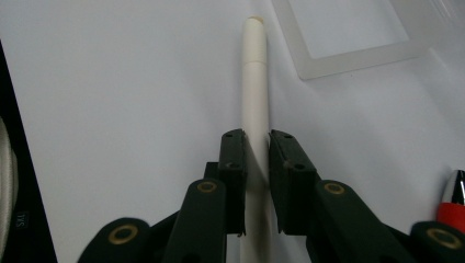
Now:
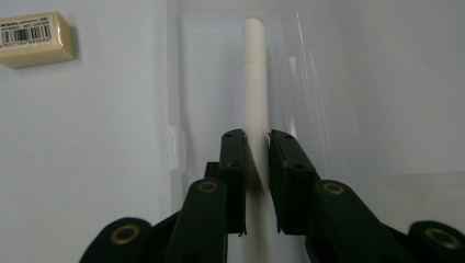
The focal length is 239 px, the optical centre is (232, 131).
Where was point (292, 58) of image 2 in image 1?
out of view
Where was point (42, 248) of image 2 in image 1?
[163, 44]
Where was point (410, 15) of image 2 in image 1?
out of view
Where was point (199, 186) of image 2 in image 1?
on the gripper
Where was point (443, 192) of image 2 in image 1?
out of view
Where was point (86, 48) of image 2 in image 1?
out of view
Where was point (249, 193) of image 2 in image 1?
on the gripper
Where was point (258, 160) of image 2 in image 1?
moved
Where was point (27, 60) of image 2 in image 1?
out of view
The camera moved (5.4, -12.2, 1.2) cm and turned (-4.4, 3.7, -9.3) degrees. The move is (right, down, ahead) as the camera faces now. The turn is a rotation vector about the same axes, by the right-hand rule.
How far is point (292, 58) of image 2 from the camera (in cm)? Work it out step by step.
In image 1: out of view, so can't triangulate
Estimated depth ≈ 14.7 cm
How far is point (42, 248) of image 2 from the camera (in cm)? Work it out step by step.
In image 1: (163, 44)
Lens distortion: small
With the camera's turn undone = (163, 44) rotated by (4.4, -3.7, 9.3) degrees = (161, 9)
Shift in y = 9 − 248 = -239 px
Pixels from centre = 9 − 131 = -122 px
Depth = (focal length × move down − pixels from centre × move ahead) ÷ shift = (239 × (-12.2) − (-122) × 1.2) ÷ (-239) = (-2915.8 − (-146.4)) ÷ (-239) = -2769.4 ÷ (-239) = 11.6 cm
